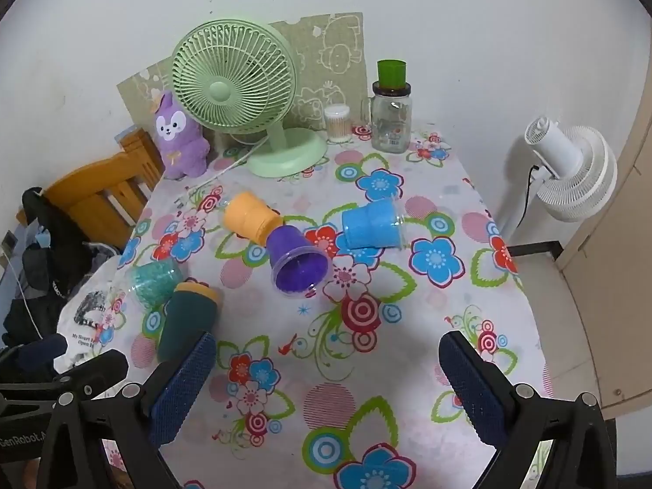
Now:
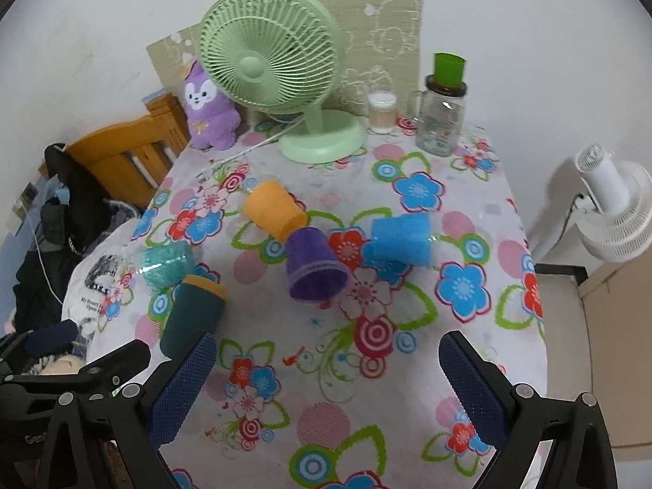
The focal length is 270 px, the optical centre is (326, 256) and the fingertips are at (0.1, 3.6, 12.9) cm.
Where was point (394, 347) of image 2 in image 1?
[381, 320]
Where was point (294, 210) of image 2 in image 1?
[270, 213]
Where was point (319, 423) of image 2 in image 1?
[324, 405]
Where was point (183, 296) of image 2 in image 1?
[176, 306]
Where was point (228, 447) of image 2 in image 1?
[237, 447]
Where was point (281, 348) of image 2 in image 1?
[275, 339]
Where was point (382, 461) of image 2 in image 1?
[394, 431]
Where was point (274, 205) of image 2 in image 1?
[251, 211]
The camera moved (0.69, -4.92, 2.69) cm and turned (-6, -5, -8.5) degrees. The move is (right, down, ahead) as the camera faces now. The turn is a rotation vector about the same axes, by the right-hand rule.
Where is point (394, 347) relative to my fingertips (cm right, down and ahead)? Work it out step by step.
Same point in image 1: (381, 320)
Lens distortion: too large to triangulate
Depth by eye ≈ 29.0 cm
Right of the camera ≈ 7.7 cm
Down from the camera ≈ 10.5 cm
From the fingertips = (right, down, depth) - fingertips = (7.7, 10.5, 29.0) - (0.1, 3.6, 12.9) = (7.6, 6.9, 16.1) cm
If I closed now, would that point be between the fingertips? no
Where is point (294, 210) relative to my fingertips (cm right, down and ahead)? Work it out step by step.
Same point in image 1: (270, 213)
Lens distortion: small
Corrected for the turn = (270, 213) rotated by (6, 5, 8.5) degrees = (302, 178)
Parallax in y = 178 - 210 = -32 px
Pixels from centre = 178 - 256 = -78 px
Depth = (focal length × move down - pixels from centre × move ahead) / parallax = (270 × (-4.92) - (-78) × 2.69) / (-32) = (-1328.4 - (-209.82)) / (-32) = -1118.58 / (-32) = 35.0 cm
Right of the camera ≈ -4.3 cm
Down from the camera ≈ -6.1 cm
From the fingertips = (right, down, depth) - fingertips = (-4.3, -6.1, 35.0) - (0.1, 3.6, 12.9) = (-4.4, -9.7, 22.1) cm
If I closed now, would that point be between the fingertips? no
